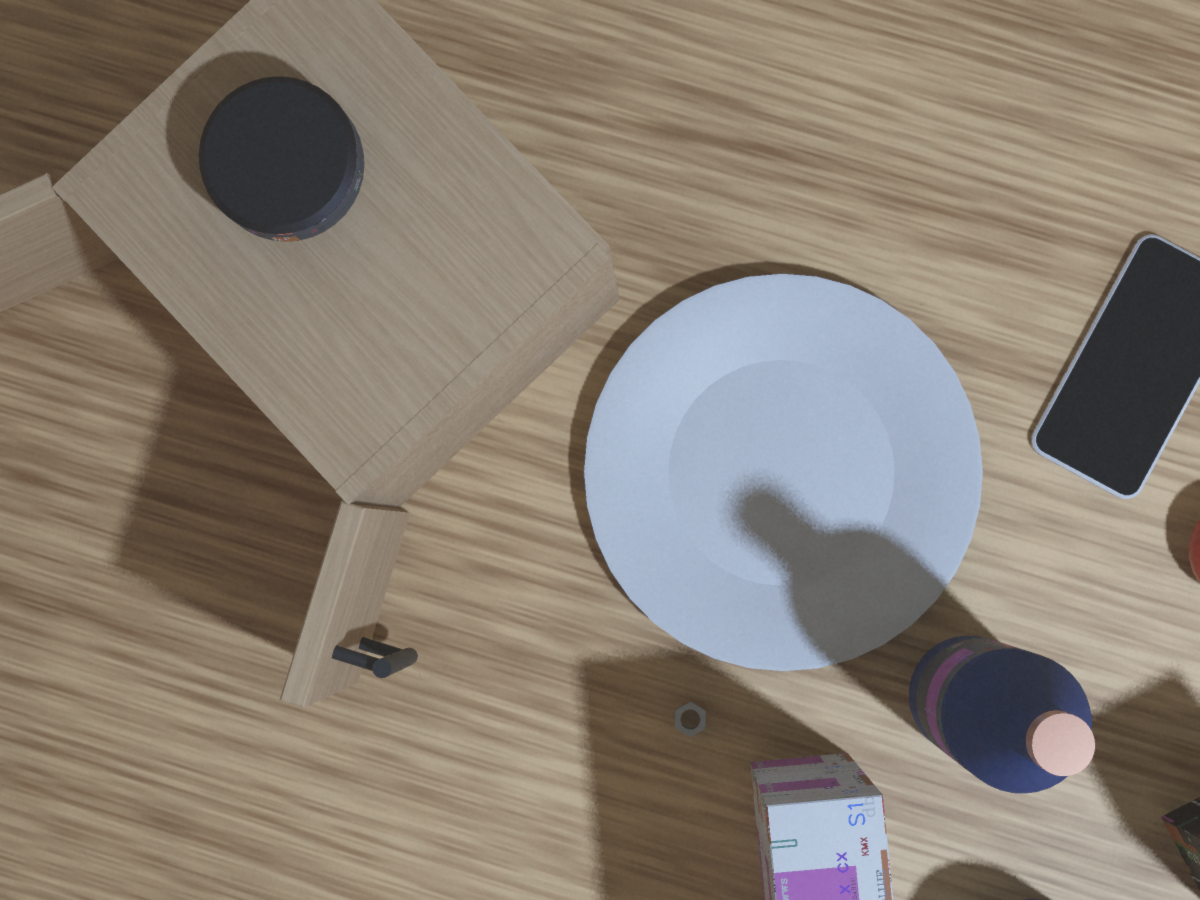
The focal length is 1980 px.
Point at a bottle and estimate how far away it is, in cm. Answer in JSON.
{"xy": [1002, 713], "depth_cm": 102.6}
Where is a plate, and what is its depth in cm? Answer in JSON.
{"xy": [783, 472], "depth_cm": 126.1}
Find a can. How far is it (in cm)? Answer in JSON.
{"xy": [281, 159], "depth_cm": 105.4}
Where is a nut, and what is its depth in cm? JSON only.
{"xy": [694, 729], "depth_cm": 124.9}
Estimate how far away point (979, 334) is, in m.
1.264
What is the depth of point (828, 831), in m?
1.048
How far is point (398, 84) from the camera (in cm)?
109.0
